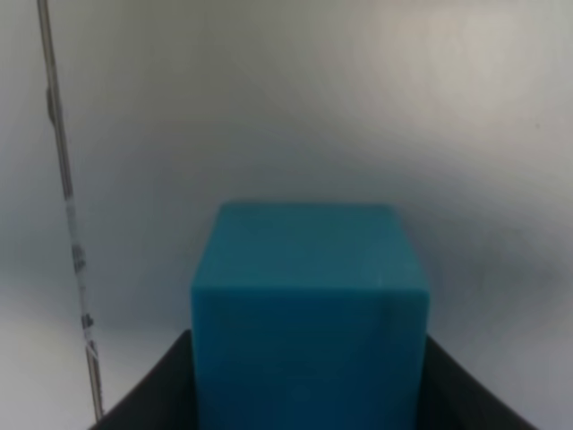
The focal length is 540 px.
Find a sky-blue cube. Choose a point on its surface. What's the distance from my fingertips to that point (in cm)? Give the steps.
Where the fingertips would meet: pixel (306, 350), depth ≈ 12.4 cm
Sky-blue cube: pixel (308, 313), depth ≈ 9.5 cm
Forward = object depth - fingertip depth = 9.5 - 12.4 = -2.9 cm
Right of the fingertips ≈ 0.0 cm
Down from the fingertips ≈ -1.3 cm
Distance = sqrt(forward^2 + right^2 + down^2) = sqrt((-2.9)^2 + 0.0^2 + (-1.3)^2) = 3.2 cm
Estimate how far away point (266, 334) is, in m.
0.10
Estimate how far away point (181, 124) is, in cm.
12.3
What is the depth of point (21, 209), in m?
0.13
